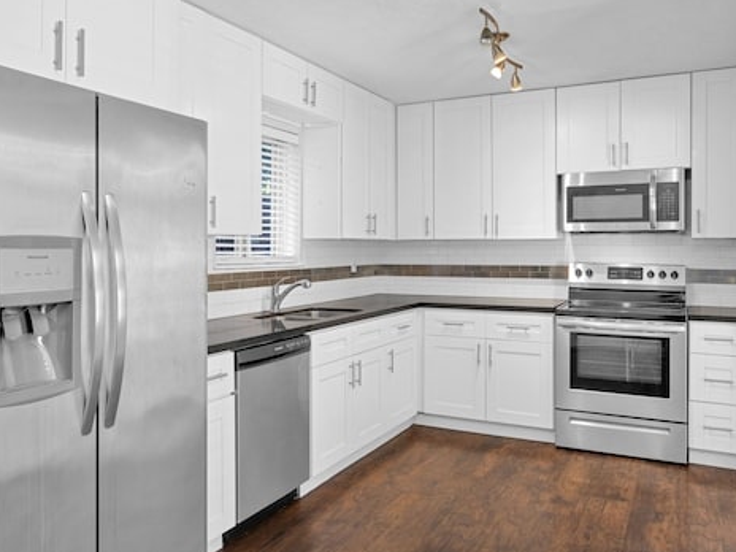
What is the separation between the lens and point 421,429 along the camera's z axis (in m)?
4.80

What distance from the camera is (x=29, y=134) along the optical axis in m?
1.66

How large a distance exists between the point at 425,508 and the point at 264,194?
6.88ft

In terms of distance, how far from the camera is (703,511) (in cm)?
331

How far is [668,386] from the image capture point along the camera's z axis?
4059 mm

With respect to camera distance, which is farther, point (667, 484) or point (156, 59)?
point (667, 484)

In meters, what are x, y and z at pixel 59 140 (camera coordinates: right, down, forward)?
(-0.82, -0.36, 1.75)

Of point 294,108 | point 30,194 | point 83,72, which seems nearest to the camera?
point 30,194

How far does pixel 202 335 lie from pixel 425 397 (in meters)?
2.79

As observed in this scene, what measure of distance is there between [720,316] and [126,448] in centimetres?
346

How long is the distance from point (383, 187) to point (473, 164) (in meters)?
0.70

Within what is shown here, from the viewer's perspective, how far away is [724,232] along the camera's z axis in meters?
4.21

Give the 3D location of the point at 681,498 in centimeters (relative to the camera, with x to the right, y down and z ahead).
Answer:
(164, 116, 348)

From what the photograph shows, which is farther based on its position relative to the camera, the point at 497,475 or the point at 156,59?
the point at 497,475

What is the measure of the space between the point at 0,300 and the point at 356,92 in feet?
11.0

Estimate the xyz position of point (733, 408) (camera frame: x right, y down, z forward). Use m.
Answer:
(2.16, 0.78, 3.93)

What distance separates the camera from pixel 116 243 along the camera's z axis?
1867 millimetres

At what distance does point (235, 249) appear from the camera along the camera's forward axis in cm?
385

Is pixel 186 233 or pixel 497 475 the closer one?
pixel 186 233

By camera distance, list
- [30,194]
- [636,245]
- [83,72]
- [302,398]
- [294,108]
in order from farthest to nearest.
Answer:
[636,245]
[294,108]
[302,398]
[83,72]
[30,194]

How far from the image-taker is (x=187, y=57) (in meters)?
2.96

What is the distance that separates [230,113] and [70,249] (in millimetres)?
1630

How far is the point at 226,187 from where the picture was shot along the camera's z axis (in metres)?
3.17
